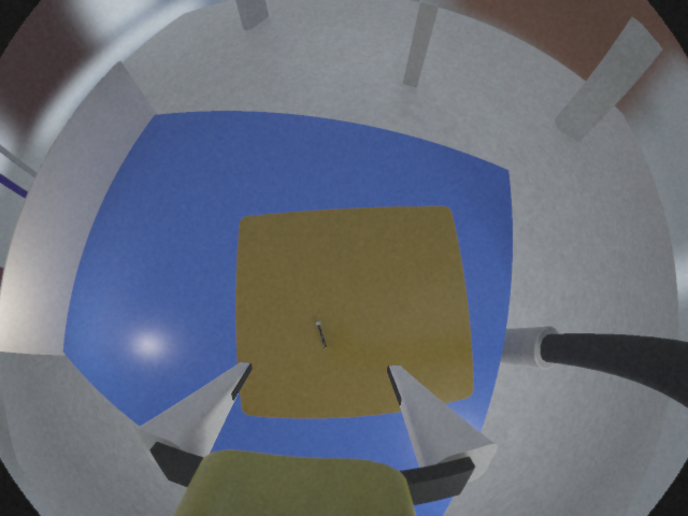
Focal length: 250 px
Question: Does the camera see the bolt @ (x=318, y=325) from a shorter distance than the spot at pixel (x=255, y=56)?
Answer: Yes.

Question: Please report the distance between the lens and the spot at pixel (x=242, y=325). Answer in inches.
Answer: 15.4

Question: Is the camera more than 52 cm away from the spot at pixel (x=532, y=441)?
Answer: Yes.

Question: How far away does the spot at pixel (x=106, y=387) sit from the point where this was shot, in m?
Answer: 0.335

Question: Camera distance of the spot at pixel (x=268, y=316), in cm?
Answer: 39.6

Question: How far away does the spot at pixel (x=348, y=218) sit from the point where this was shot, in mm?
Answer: 444

